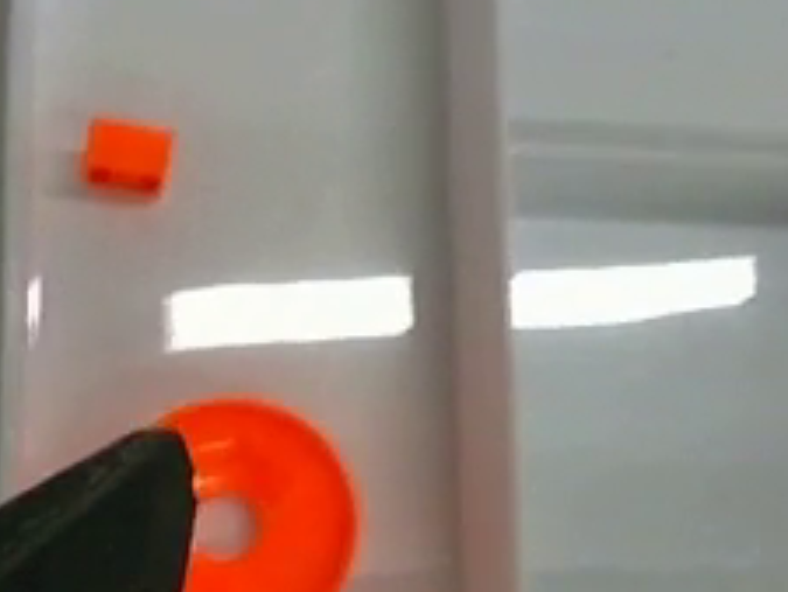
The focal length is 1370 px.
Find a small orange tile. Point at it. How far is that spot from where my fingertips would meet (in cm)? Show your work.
Where the fingertips would meet: pixel (517, 463), depth: about 14.9 cm
Small orange tile: pixel (124, 155), depth: about 26.2 cm
Forward = object depth - fingertip depth = 26.2 - 14.9 = 11.3 cm
Right of the fingertips: about -8.0 cm
Down from the fingertips: about -4.6 cm
Total distance = sqrt(forward^2 + right^2 + down^2) = sqrt(11.3^2 + (-8.0)^2 + (-4.6)^2) = 14.6 cm
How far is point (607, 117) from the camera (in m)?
0.31
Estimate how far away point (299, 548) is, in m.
0.26
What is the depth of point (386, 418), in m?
0.28
